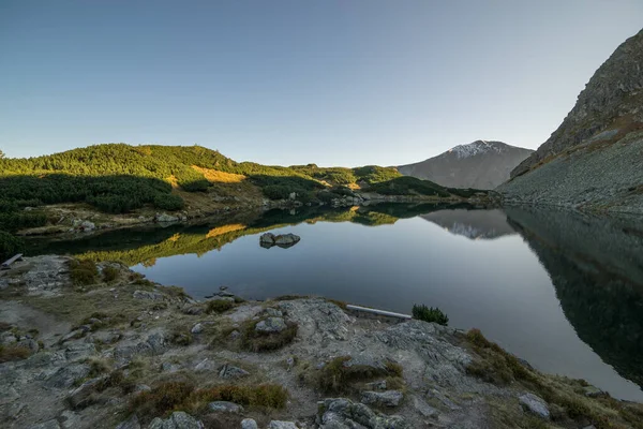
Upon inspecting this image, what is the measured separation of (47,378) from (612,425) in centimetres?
1724

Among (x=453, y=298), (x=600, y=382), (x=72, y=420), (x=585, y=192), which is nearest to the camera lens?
(x=72, y=420)

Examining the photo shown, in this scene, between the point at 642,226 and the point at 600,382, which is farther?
the point at 642,226

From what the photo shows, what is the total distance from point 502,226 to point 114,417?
61.9m

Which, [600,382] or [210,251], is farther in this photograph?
[210,251]

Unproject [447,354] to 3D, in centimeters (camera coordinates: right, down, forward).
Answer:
(520, 577, 1106)

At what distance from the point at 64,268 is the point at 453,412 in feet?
92.3

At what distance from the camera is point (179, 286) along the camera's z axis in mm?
23406

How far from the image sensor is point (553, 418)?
25.9ft

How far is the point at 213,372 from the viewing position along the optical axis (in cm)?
956

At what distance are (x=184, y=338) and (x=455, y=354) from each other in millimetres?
11810

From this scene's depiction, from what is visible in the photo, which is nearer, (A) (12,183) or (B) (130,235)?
(B) (130,235)

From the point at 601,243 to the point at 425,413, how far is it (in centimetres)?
4009

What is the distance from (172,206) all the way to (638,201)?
101334 millimetres

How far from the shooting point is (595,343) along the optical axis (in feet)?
46.6

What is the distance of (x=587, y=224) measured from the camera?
45594mm

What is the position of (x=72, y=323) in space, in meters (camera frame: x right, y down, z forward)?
(-12.78, 5.58, 13.75)

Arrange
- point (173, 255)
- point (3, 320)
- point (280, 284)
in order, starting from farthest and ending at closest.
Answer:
1. point (173, 255)
2. point (280, 284)
3. point (3, 320)

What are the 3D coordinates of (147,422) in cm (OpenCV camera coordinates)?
(-420, 500, 646)

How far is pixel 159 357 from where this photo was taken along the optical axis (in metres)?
10.8

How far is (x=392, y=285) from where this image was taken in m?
23.0

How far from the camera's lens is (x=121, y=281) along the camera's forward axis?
21.4 m

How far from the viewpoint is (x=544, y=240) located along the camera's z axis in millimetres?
37812
